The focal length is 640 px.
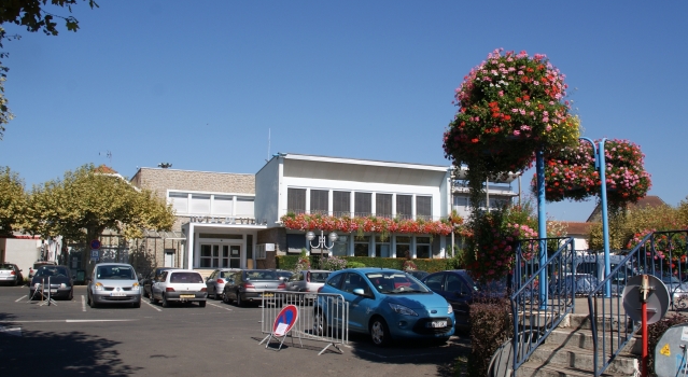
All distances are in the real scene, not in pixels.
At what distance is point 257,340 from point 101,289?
10.7 metres

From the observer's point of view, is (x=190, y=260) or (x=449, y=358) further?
(x=190, y=260)

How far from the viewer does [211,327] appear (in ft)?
53.5

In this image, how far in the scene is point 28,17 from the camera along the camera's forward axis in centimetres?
788

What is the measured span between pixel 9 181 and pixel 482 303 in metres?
37.9

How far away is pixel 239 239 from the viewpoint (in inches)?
1743

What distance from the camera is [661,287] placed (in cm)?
642

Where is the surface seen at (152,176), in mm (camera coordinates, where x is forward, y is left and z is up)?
(45130, 13596, 878)

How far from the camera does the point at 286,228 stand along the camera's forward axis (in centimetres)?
3976

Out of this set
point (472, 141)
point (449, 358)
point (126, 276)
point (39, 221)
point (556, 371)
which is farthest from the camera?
point (39, 221)

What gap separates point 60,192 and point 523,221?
32744mm

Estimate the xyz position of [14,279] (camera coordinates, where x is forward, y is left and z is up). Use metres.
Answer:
(37.67, 19.53, -5.39)

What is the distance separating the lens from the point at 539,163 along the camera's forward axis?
1009 cm

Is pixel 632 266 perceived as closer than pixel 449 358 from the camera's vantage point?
Yes

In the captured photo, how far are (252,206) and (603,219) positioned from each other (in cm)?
3806

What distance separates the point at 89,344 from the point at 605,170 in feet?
35.4

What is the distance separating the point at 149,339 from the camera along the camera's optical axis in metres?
13.5

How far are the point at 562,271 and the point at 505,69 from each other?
3.04 metres

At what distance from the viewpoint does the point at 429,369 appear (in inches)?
394

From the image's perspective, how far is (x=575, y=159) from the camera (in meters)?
12.5

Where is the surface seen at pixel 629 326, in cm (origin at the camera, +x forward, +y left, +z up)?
(779, -346, -168)

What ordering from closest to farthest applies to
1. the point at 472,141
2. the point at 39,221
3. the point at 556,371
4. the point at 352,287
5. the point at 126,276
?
1. the point at 556,371
2. the point at 472,141
3. the point at 352,287
4. the point at 126,276
5. the point at 39,221

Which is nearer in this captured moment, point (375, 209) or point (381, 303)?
point (381, 303)
